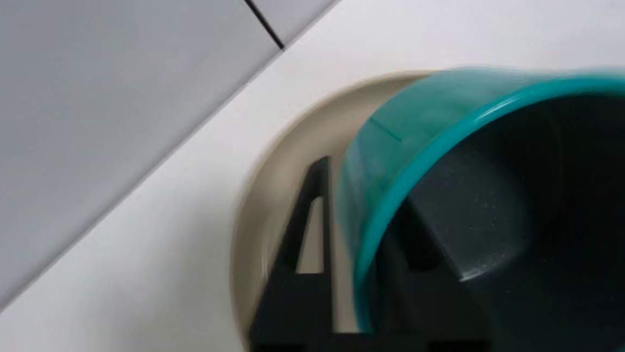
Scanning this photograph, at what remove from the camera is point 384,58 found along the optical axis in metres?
0.242

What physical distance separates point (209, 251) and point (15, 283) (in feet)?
0.612

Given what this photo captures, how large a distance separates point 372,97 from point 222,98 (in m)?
0.122

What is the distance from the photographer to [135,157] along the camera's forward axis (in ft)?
0.891

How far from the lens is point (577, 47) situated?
0.684 ft

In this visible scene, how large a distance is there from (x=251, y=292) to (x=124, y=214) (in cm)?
14.2

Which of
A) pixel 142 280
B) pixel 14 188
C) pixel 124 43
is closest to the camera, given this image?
pixel 124 43

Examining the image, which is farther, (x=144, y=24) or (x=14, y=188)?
(x=14, y=188)

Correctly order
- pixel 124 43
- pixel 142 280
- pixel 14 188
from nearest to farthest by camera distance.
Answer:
1. pixel 124 43
2. pixel 14 188
3. pixel 142 280

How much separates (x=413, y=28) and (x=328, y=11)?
64 millimetres

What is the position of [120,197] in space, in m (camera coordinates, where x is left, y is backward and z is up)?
(0.161, -0.294, -0.018)

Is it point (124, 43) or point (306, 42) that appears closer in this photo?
point (124, 43)

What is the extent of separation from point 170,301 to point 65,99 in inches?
6.11

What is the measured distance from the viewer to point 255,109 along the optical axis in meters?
0.266

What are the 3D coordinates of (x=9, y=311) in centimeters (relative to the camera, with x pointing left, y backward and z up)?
(26.9, -31.0, -12.0)

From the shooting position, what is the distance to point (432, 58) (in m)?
0.233

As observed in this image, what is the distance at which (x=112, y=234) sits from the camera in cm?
29.1

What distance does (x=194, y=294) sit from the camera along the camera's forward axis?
255 millimetres

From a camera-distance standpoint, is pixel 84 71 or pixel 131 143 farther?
pixel 131 143

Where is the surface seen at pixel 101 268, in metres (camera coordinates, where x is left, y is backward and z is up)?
(0.174, -0.288, -0.076)

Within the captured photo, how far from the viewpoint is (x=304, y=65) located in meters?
0.258

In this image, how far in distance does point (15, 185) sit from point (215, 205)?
0.130 metres

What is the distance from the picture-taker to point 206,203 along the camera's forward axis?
0.876 feet
